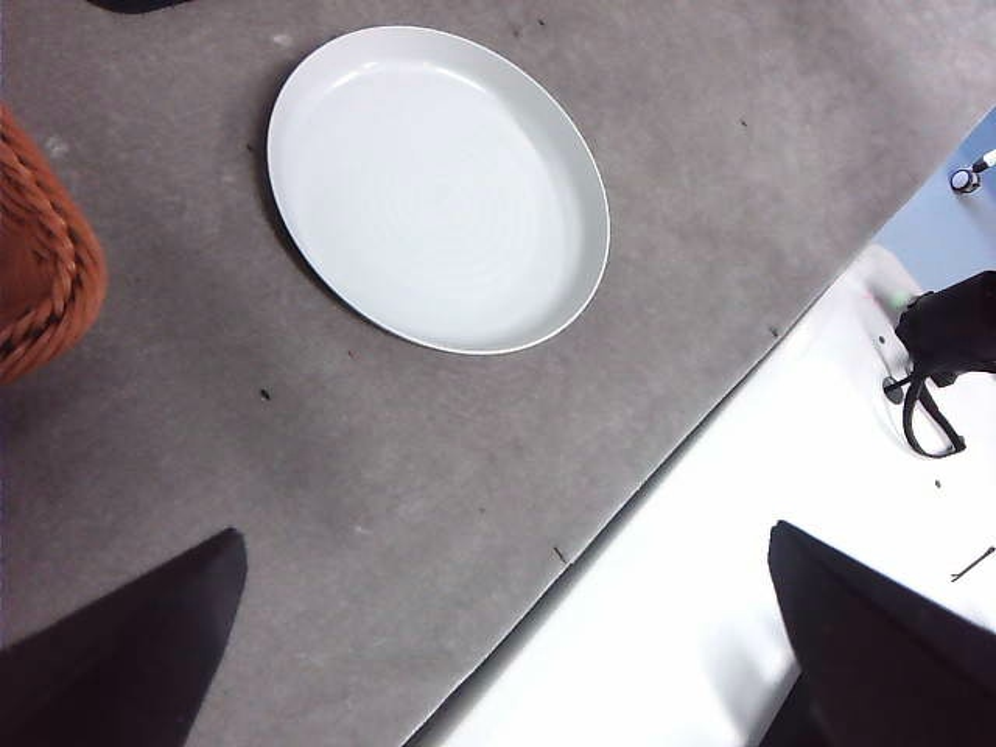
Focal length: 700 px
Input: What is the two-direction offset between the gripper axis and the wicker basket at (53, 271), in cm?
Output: 15.0 cm to the left, 2.1 cm up.
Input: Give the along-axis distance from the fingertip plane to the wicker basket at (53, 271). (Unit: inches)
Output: 4.9 in.
